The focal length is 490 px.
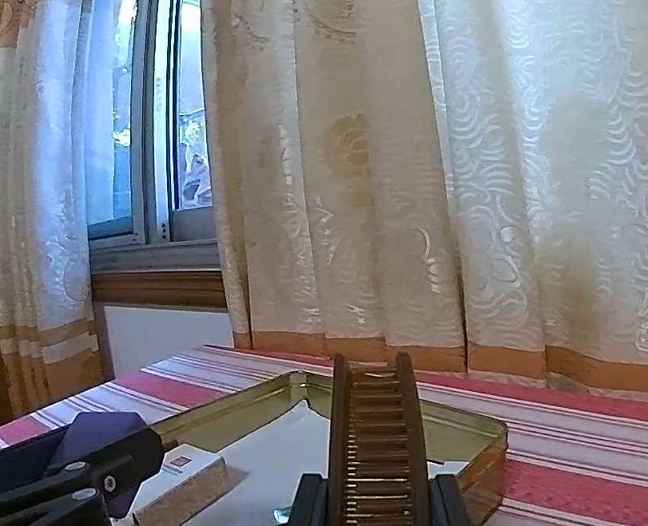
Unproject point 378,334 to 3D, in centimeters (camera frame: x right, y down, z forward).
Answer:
(6.4, 8.4, 57.2)

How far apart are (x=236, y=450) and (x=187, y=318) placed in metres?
0.499

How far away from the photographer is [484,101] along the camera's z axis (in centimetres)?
44.0

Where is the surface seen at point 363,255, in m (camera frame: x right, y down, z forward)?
(0.045, -0.009, 0.565)

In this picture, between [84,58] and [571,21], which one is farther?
[84,58]

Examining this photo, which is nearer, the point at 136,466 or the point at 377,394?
the point at 377,394

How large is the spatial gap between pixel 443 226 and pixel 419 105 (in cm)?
13.1

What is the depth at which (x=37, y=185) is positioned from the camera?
825 mm

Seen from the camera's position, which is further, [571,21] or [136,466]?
[571,21]

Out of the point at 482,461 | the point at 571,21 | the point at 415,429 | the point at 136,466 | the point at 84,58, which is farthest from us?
the point at 84,58

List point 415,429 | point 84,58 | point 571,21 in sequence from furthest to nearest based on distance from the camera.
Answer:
point 84,58 → point 571,21 → point 415,429

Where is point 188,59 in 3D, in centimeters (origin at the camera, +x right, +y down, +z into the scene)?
(-28.8, -44.1, 95.4)

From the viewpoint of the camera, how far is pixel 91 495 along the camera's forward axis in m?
0.103

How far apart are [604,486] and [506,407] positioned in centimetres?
15.3

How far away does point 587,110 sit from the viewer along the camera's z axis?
410mm

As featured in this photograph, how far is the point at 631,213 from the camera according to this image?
38.6 centimetres

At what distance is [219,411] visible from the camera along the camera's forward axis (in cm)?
34.9

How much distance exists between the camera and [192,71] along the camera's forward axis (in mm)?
954

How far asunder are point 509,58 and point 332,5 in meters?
0.216

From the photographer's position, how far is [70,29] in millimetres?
849

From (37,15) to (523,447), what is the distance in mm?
1113

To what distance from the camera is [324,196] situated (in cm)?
56.7

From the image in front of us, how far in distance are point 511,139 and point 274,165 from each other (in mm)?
280
